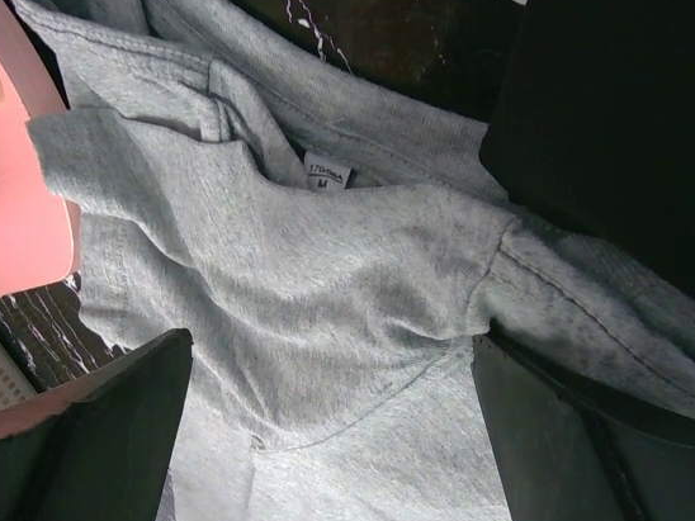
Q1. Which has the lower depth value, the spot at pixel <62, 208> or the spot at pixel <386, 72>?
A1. The spot at pixel <386, 72>.

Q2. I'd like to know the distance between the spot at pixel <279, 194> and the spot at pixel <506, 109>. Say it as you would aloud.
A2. Seven centimetres.

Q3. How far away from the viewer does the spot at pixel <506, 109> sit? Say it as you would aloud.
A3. Eleven centimetres.

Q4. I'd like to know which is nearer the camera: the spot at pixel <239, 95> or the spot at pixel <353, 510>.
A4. The spot at pixel <239, 95>.

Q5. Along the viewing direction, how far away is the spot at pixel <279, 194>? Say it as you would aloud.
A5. Fifteen centimetres.

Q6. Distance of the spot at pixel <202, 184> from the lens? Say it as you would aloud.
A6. Sixteen centimetres.

